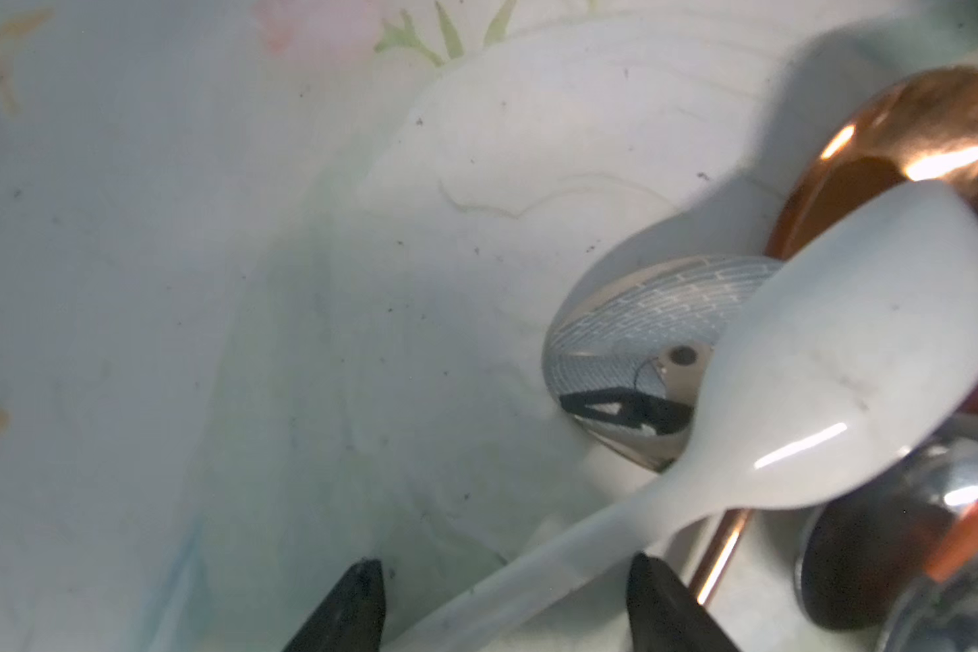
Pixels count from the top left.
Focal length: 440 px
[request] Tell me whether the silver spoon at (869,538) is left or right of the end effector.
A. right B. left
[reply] A
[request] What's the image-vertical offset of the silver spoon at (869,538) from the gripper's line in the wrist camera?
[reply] up 1.0 cm
